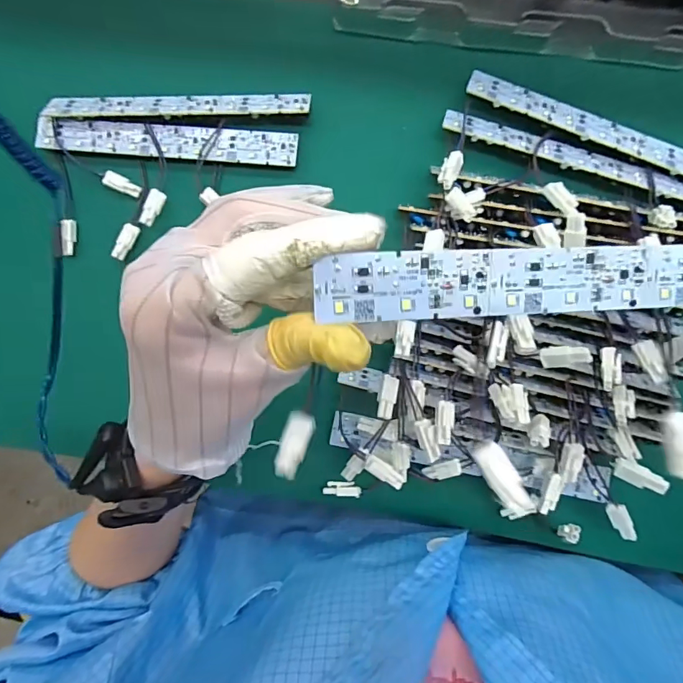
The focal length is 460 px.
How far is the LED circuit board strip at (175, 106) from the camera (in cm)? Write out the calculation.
Endpoints: (42, 109), (310, 104)
Actual size ≈ 19.4 cm
Size in the image = √((310 - 42)² + (109 - 104)²) = 268 px
Distance from the camera = focal length · actual size / size in the image = 460 · 19.4 / 268 = 33.3 cm
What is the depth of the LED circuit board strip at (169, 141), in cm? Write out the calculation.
Endpoints: (38, 134), (298, 152)
Actual size ≈ 19.2 cm
Size in the image = √((298 - 38)² + (152 - 134)²) = 261 px
Distance from the camera = focal length · actual size / size in the image = 460 · 19.2 / 261 = 33.8 cm
